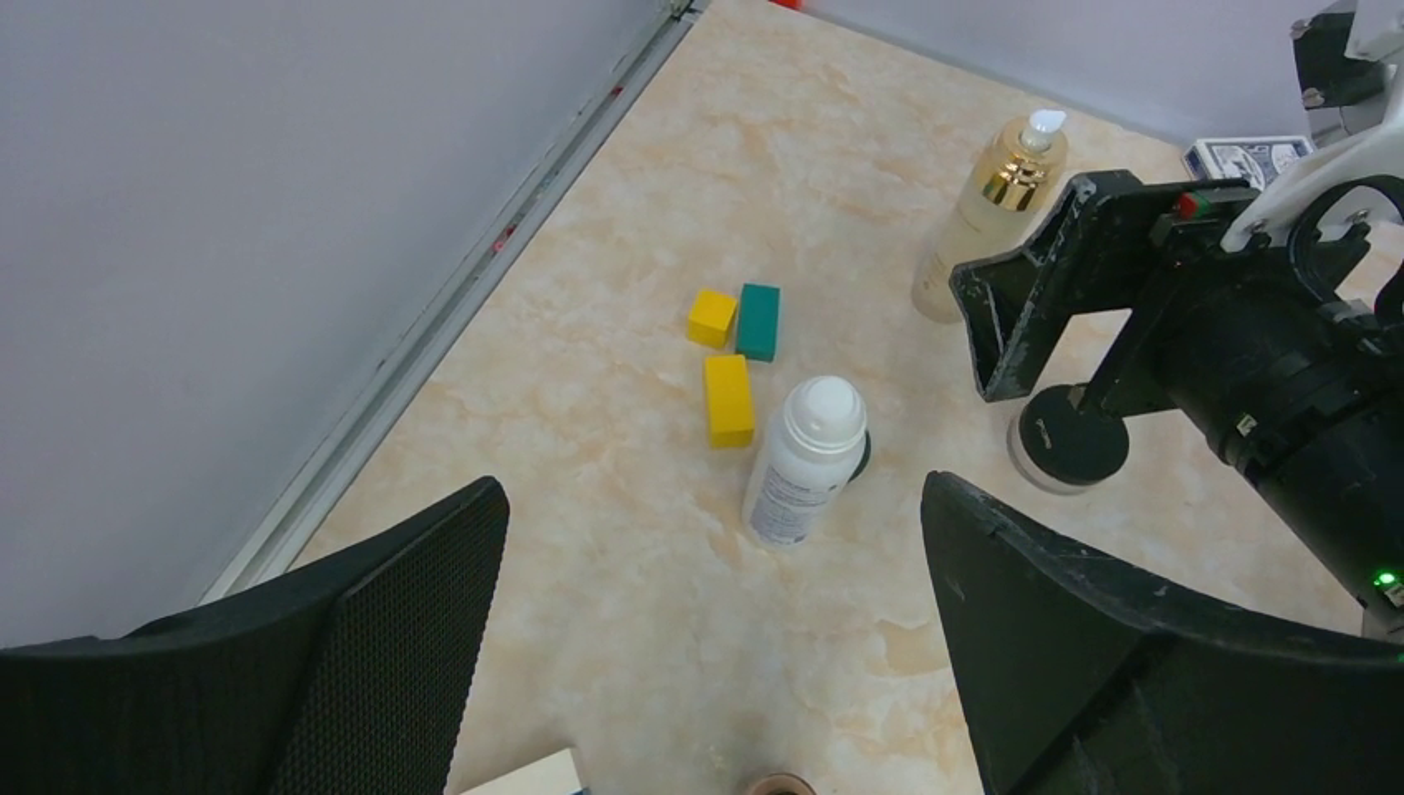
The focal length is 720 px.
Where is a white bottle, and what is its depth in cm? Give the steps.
Pixel: (817, 429)
Opposite edges: (765, 434), (842, 486)
Size in the image = sqrt((842 - 765)**2 + (486 - 434)**2) = 93 px
Real size ~ 3.9 cm
Depth = focal length * real size / size in the image = 720 * 3.9 / 93 = 30.2 cm
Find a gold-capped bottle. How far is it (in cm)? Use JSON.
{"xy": [1015, 173], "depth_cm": 36.7}
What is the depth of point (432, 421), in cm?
43.1
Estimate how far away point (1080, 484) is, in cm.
41.1
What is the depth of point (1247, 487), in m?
0.438
